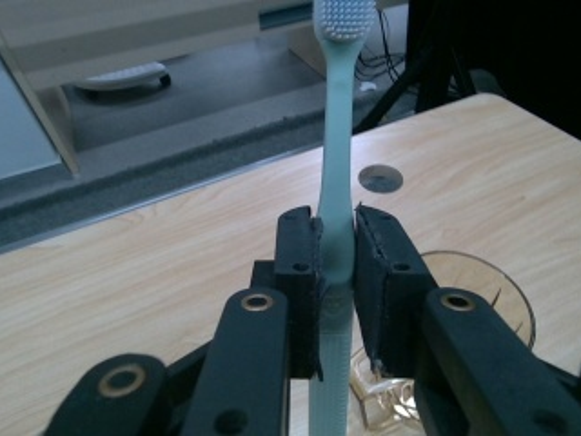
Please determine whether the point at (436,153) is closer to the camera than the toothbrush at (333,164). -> No
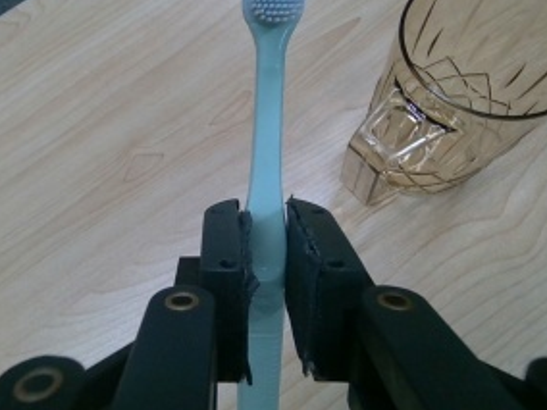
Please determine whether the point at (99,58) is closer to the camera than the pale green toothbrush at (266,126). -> No
